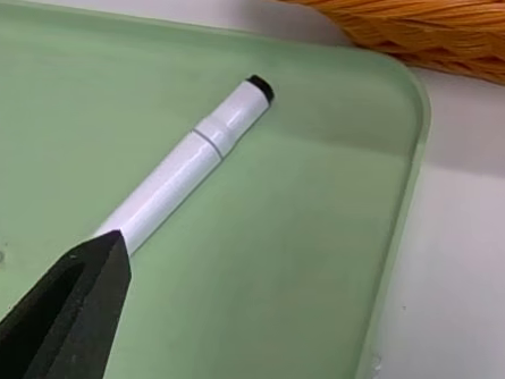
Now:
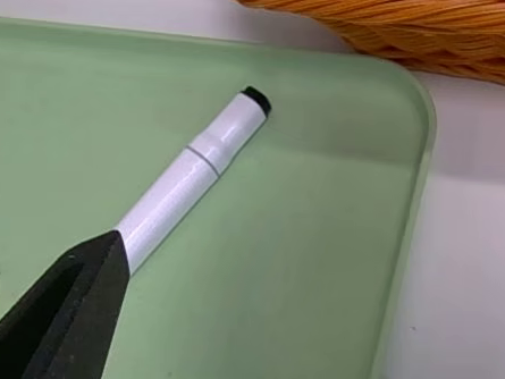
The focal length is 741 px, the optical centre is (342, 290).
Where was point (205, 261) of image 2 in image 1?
[207, 239]
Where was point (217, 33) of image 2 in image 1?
[224, 22]
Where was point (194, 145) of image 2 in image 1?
[200, 129]
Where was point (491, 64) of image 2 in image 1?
[484, 62]
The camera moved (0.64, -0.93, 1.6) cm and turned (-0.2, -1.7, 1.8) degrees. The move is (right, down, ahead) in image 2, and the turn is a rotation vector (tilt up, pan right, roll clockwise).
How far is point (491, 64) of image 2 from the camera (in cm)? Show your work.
Same point in image 1: (484, 62)
Lens distortion: small
Without the rotation = (484, 62) rotated by (0.2, 1.7, -1.8) degrees = (500, 53)
Parallax in y = 53 − 64 = -11 px
Pixels from centre = 53 − 290 = -237 px
Depth = (focal length × move down − pixels from centre × move ahead) ÷ parallax = (741 × (-0.93) − (-237) × 1.6) ÷ (-11) = (-689.13 − (-379.2)) ÷ (-11) = -309.93 ÷ (-11) = 28.2 cm
